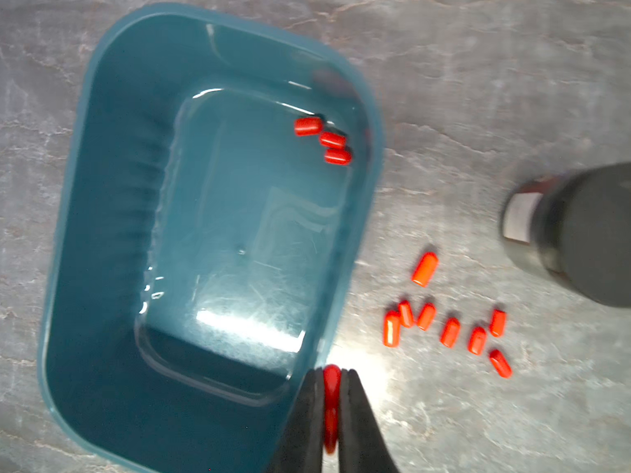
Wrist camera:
Query: What's the camera's distance to the spot at pixel (x=553, y=215)? Round it. Answer in a sentence.
Result: The camera sees the spot at pixel (x=553, y=215) at a depth of 14 centimeters.
Query: The spot at pixel (x=367, y=6): more than 8.5 centimeters from the lens or not? Return a boolean.
Result: true
Query: How far off is the spot at pixel (x=227, y=373) from whoever took this picture? Round it. Answer in a sentence.
Result: The distance between the lens and the spot at pixel (x=227, y=373) is 23 centimeters.
Query: Depth estimate for the spot at pixel (x=181, y=192), please. Round it. Answer in a sentence.
Result: The depth of the spot at pixel (x=181, y=192) is 22 centimeters.
Query: what depth is the spot at pixel (x=70, y=449) at
Round it. Answer in a sentence.
Result: The distance from the camera to the spot at pixel (x=70, y=449) is 26 centimeters.
Query: If I drew a straight line from the spot at pixel (x=181, y=192) to the spot at pixel (x=70, y=449), how long would it be? Round it. Answer in a sentence.
Result: A straight line from the spot at pixel (x=181, y=192) to the spot at pixel (x=70, y=449) would be 24 centimeters long.
